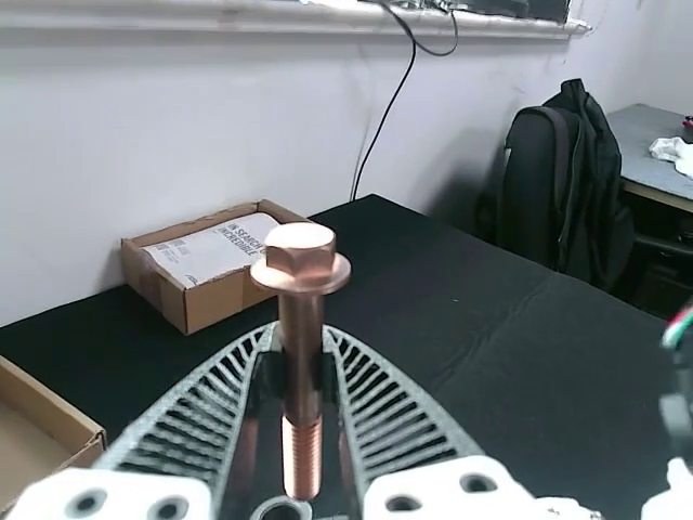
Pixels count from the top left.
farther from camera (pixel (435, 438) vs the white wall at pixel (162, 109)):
The white wall at pixel (162, 109)
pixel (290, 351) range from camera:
11.7 centimeters
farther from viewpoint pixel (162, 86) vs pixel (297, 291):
Pixel (162, 86)
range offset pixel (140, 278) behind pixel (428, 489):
37.8 centimeters
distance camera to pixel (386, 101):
67.5 centimeters
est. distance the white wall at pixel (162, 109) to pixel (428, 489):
44.0 centimeters
